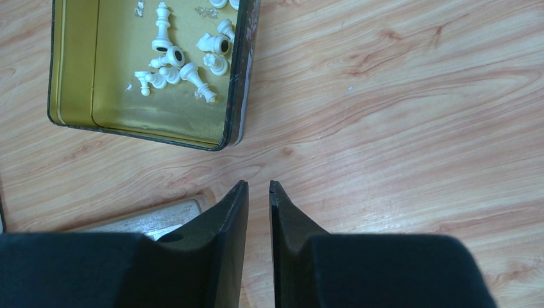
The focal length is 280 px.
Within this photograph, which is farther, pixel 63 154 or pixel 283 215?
pixel 63 154

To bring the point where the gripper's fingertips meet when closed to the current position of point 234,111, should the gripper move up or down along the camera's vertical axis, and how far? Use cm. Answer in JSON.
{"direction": "up", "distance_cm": 5.3}

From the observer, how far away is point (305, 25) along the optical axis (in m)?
0.257

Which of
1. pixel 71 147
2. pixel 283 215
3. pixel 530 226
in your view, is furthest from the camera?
pixel 71 147

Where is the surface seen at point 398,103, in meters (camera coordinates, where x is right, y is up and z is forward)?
(0.117, 0.044, 0.249)

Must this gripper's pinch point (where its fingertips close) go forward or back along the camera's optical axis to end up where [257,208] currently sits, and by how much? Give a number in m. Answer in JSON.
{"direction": "forward", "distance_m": 0.130}

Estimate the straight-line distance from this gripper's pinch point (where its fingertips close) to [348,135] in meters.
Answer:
0.140

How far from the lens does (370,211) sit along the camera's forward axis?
261 mm

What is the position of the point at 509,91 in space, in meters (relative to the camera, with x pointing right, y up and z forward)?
(0.206, 0.052, 0.234)

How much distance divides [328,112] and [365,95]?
0.121 feet

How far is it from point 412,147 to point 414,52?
8.4cm

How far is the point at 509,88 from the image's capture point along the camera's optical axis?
0.234 meters

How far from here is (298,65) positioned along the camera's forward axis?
0.261 m

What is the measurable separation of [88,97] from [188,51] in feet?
0.393

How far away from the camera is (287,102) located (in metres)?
0.266

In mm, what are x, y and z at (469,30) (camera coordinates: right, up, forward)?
(173, 105, 235)

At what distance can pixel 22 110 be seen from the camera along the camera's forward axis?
1.036 feet

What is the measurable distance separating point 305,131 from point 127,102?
188 millimetres

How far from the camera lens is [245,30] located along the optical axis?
0.731 feet

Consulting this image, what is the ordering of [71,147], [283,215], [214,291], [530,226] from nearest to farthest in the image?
[214,291] < [283,215] < [530,226] < [71,147]

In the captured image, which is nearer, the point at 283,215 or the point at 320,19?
the point at 283,215

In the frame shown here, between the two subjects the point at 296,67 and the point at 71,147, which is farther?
the point at 71,147

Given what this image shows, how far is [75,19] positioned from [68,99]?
7.6 centimetres

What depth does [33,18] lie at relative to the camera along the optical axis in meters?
0.303

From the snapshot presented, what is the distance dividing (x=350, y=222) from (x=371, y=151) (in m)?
0.070

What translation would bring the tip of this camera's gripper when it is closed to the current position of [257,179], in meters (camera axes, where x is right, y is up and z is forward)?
(-0.006, -0.007, 0.128)

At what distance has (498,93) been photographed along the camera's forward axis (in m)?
0.235
